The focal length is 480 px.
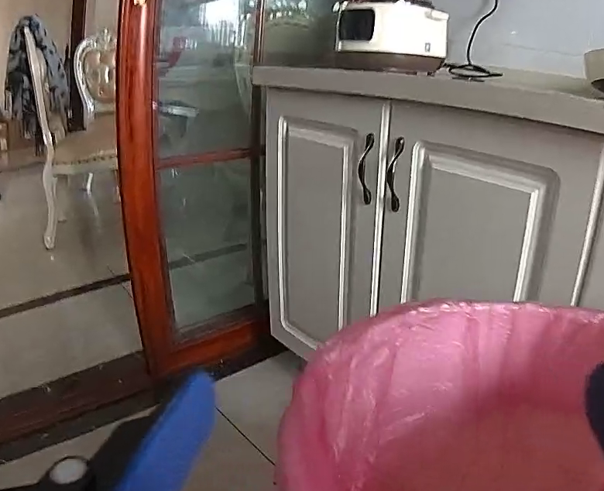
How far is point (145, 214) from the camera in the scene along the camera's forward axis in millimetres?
1101

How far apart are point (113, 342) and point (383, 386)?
1.39m

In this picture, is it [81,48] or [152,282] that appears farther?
[81,48]

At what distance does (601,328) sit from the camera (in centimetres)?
25.2

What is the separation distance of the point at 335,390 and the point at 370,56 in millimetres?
953

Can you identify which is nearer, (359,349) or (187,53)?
(359,349)

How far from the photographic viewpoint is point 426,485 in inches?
11.86

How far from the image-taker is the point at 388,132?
0.79 meters

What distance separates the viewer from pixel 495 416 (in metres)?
0.30

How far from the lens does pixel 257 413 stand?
45.86 inches

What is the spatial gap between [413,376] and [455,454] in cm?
8.4

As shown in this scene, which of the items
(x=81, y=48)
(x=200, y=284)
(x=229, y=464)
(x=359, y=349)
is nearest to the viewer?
(x=359, y=349)

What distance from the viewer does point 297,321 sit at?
1173 millimetres

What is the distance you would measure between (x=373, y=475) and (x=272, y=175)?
88.3cm

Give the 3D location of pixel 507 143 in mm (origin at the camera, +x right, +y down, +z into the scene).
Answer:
(284, -145, 614)

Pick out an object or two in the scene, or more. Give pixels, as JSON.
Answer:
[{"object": "pink-lined bin", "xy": [326, 427]}, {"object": "red-framed glass sliding door", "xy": [217, 117]}]

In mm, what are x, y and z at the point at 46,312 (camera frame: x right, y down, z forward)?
(-978, 246, 1613)

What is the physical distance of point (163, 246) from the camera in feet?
3.87
